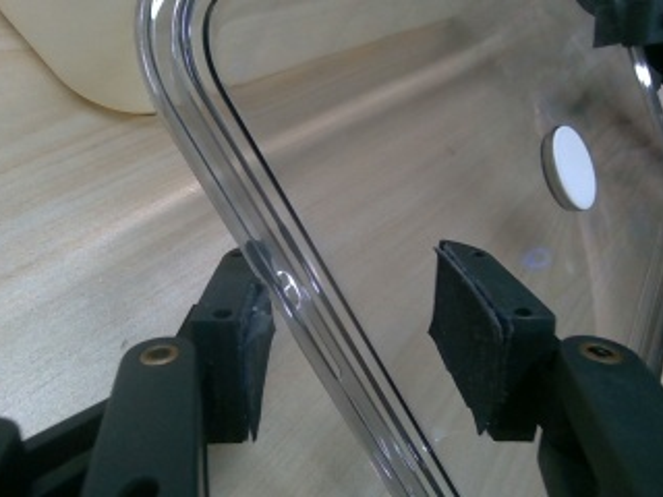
A string stretched from the point at <7, 65> to the point at <452, 38> would measure 25.5 centimetres.
Of the point at <92, 415> and the point at <452, 38>, nearest the camera position is the point at <92, 415>.
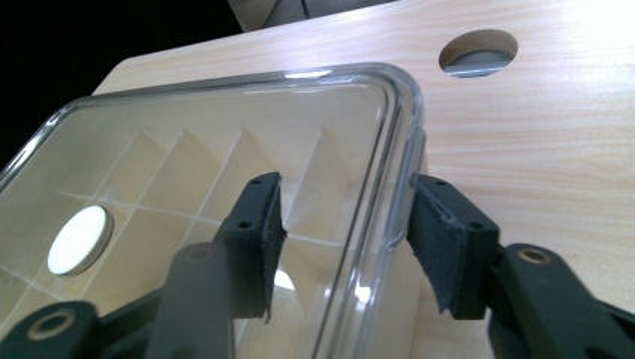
A string stretched from the point at <385, 156> to the point at <491, 165> would measure 11.5 centimetres.
Of the point at <123, 259> and the point at <69, 154>, nearest the camera position is the point at <123, 259>.
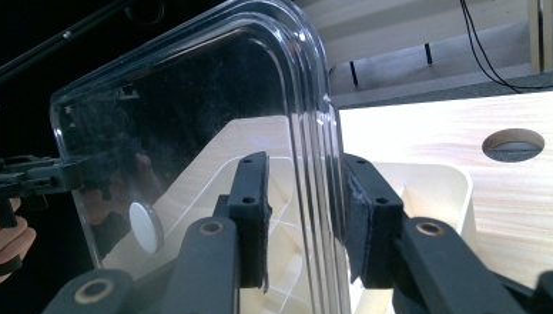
A string stretched from the point at <435, 180> to the point at <453, 142> would measure 12.9 centimetres.
Of the point at <395, 54> and the point at <453, 142>, nearest the camera position is the point at <453, 142>.
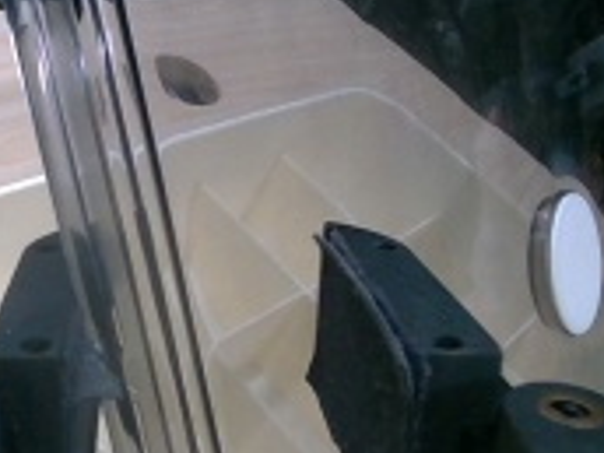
A string stretched from the point at <64, 451> to the point at <82, 184> would measure 2.8 centimetres.
